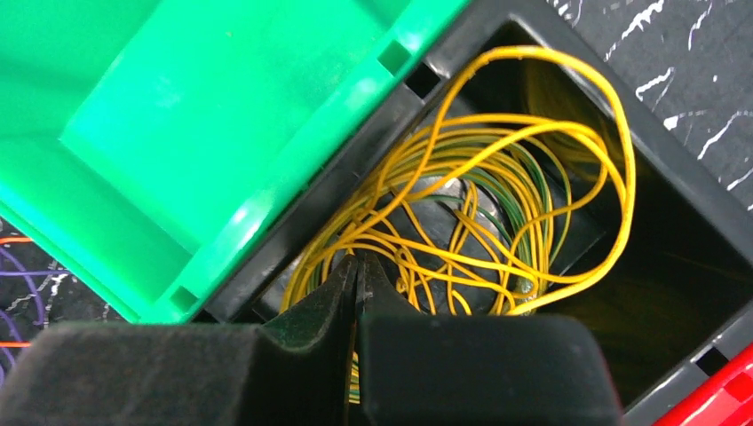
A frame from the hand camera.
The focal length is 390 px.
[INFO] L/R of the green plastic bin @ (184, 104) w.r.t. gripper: left
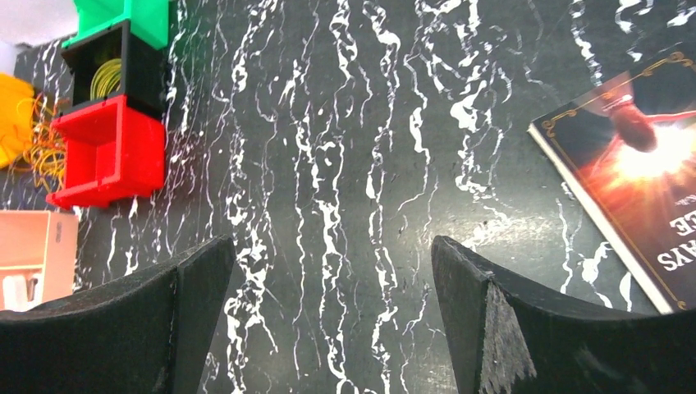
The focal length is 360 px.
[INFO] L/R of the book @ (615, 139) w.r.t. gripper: right
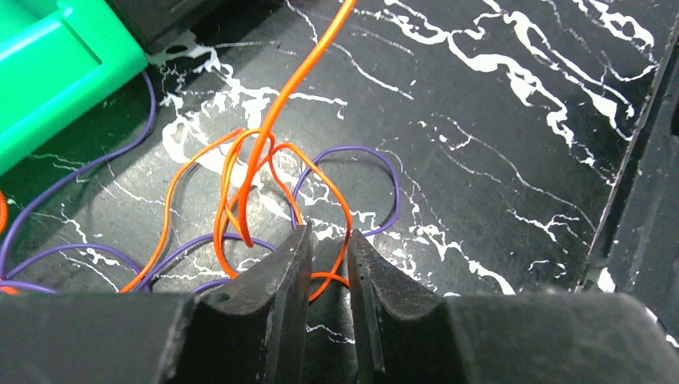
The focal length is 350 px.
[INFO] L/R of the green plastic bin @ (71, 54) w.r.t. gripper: left
